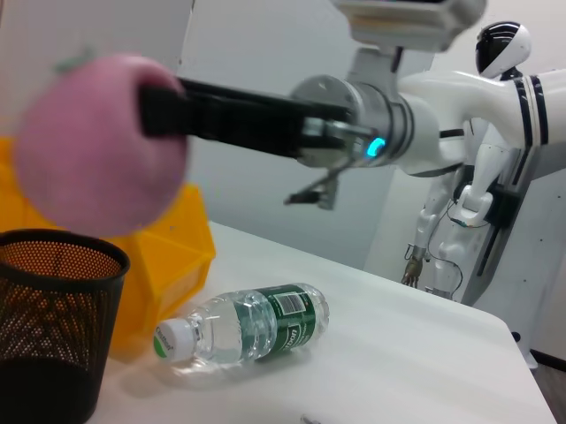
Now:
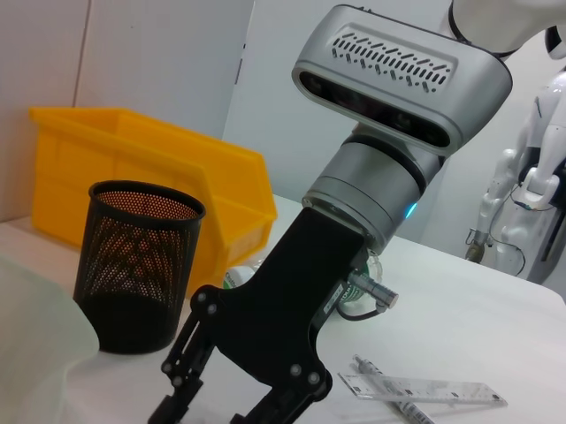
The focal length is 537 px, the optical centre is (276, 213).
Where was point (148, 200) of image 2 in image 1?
[61, 249]
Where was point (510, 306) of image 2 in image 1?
[457, 338]
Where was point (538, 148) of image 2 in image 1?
[472, 166]
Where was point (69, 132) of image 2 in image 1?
out of view
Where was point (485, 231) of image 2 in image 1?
[423, 246]
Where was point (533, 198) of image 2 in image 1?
[468, 215]
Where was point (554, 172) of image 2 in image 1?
[487, 190]
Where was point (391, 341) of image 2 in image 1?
[340, 391]
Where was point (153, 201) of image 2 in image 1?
[68, 251]
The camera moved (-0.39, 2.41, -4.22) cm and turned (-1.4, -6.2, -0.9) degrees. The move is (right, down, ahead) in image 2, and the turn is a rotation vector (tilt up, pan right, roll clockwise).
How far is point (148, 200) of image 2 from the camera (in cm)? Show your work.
Same point in image 1: (61, 249)
Lens distortion: small
With the camera's turn undone = (61, 249) rotated by (1.4, 6.2, 0.9) degrees = (126, 232)
Shift in y = 232 − 200 = 32 px
Pixels from centre = 232 − 213 = 19 px
Depth = (focal length × move down − pixels from centre × move ahead) / shift = (537 × 2.41 − 19 × (-4.22)) / 32 = (1294.17 − (-80.18)) / 32 = 1374.35 / 32 = 42.9 cm
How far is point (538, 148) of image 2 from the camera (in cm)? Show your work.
Same point in image 1: (472, 166)
Lens distortion: small
With the camera's turn undone = (472, 166) rotated by (1.4, 6.2, 0.9) degrees = (542, 154)
Shift in y = 154 − 148 = 6 px, too small to triangulate
Depth by eye ≈ 194.4 cm
